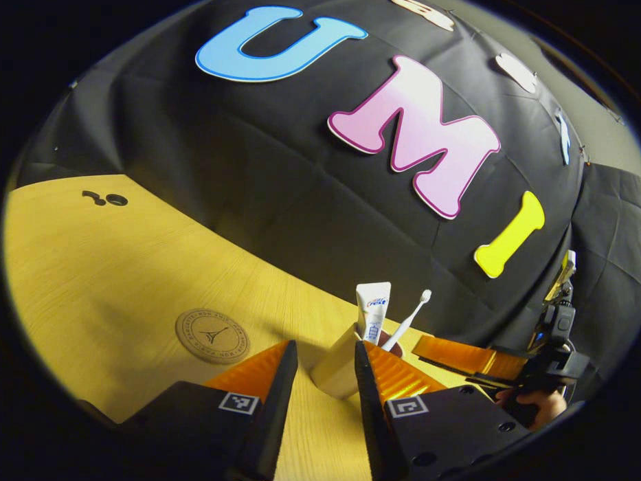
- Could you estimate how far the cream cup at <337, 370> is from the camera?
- 0.21 m
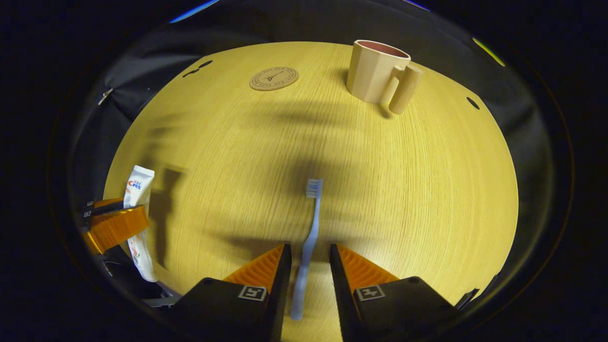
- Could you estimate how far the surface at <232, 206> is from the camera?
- 0.16 m
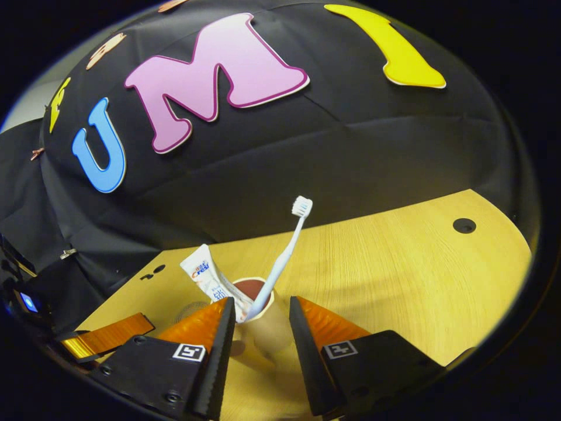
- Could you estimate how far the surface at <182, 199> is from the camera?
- 0.42 m
